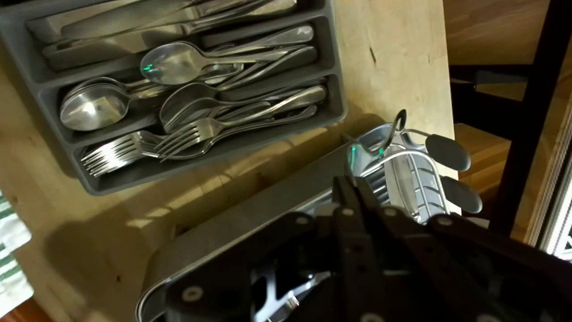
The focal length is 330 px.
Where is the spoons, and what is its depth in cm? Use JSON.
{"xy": [94, 107], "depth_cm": 33.1}
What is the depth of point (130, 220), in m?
0.42
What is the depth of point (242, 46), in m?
0.36
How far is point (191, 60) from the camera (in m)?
0.34
